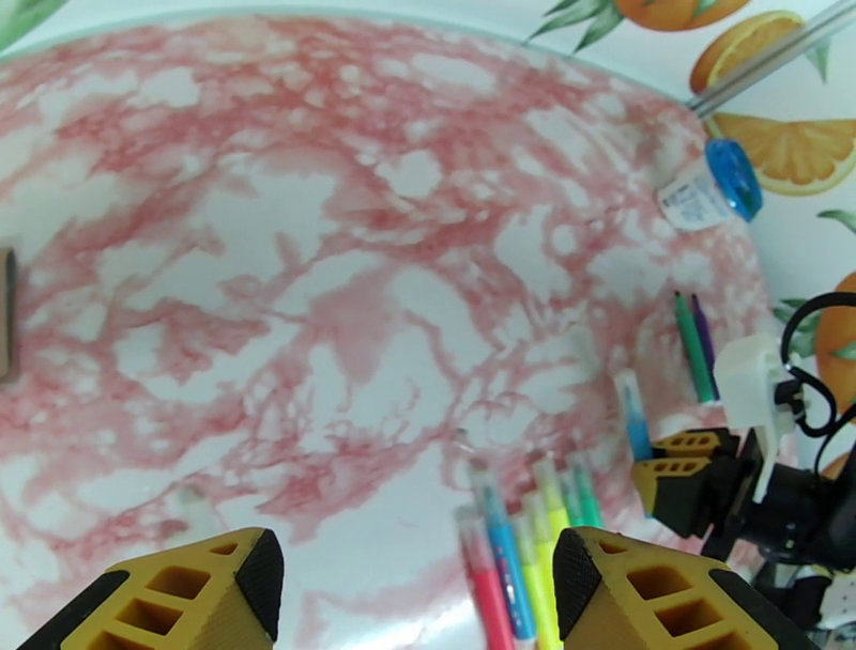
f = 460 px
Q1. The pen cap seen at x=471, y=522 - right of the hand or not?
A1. yes

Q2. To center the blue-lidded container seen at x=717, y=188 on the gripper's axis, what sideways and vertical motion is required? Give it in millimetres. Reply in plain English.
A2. To center the blue-lidded container seen at x=717, y=188 on the tool axis, the gripper moves 296 mm right and 46 mm up.

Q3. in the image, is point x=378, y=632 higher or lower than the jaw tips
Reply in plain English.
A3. Point x=378, y=632 is lower in the image.

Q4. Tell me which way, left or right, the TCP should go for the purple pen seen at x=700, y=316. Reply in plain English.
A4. Horizontally, the purple pen seen at x=700, y=316 is offset from the gripper to the right.

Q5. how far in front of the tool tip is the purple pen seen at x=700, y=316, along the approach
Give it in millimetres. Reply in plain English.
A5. The along-axis distance from the fingertips to the purple pen seen at x=700, y=316 works out to 310 mm.

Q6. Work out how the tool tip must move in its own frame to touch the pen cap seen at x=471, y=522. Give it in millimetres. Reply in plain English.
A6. In the end effector's own frame, reaching the pen cap seen at x=471, y=522 takes a move of 31 mm right, 141 mm down and 120 mm forward.

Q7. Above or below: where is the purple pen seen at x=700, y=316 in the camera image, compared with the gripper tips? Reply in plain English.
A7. The purple pen seen at x=700, y=316 appears above the gripper tips in the camera image.

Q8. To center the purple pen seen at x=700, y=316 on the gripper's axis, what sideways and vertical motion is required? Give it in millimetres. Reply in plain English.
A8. The alignment correction needed for the purple pen seen at x=700, y=316 in the gripper's frame is 296 mm right and 90 mm down.

